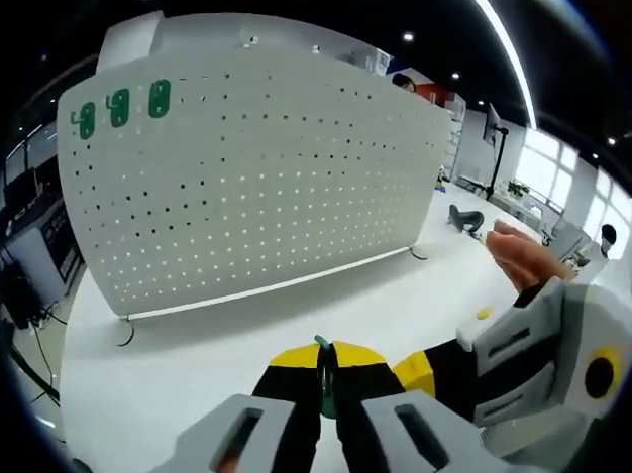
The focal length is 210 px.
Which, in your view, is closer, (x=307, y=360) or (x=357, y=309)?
(x=307, y=360)

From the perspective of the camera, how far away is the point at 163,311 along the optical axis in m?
0.280

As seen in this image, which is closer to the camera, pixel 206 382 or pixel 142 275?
pixel 206 382

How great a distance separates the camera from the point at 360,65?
6.636ft

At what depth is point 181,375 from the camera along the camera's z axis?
19.8 centimetres

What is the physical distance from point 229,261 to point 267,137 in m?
0.184

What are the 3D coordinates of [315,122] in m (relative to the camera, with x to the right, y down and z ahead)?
(-0.002, -0.152, 0.255)

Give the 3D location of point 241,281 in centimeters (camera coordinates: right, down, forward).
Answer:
(-12.2, 7.4, 33.1)

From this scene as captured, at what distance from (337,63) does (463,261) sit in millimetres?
592

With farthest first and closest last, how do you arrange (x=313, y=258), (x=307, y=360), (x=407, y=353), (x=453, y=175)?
(x=453, y=175), (x=313, y=258), (x=407, y=353), (x=307, y=360)

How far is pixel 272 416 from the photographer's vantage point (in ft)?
0.145

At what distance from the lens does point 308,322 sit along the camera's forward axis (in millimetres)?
318

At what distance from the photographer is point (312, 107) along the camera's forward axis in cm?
24.2

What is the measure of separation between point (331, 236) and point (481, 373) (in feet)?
1.074

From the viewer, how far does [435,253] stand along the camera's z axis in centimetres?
54.0

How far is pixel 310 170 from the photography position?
0.291 metres

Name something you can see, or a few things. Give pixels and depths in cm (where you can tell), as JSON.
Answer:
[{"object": "white table", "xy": [196, 340], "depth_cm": 25.4}, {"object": "small green hook", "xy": [324, 378]}, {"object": "white perforated mounting plate", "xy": [256, 179], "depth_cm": 26.1}]

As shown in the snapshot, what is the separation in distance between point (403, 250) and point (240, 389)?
49.0 cm
